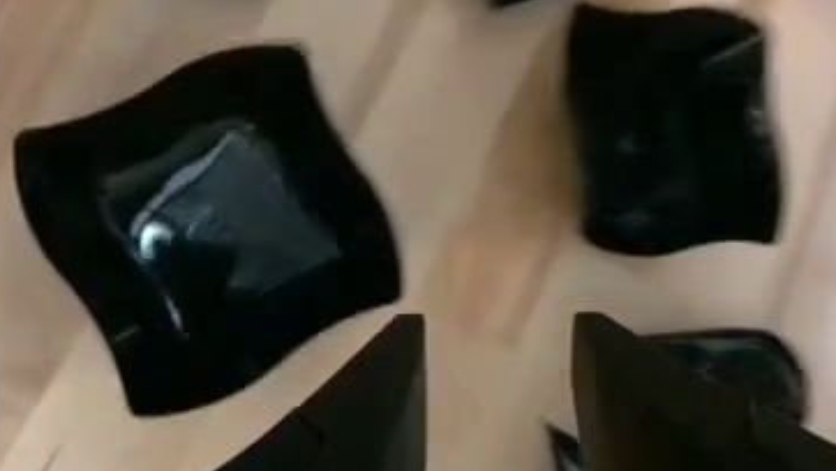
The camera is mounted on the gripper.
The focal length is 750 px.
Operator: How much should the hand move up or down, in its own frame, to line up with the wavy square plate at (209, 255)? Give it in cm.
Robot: Down by 2.5 centimetres.
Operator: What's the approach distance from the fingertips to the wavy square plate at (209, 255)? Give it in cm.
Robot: ~10.1 centimetres.
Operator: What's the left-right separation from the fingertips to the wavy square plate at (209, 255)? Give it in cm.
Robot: Left by 7.8 centimetres.
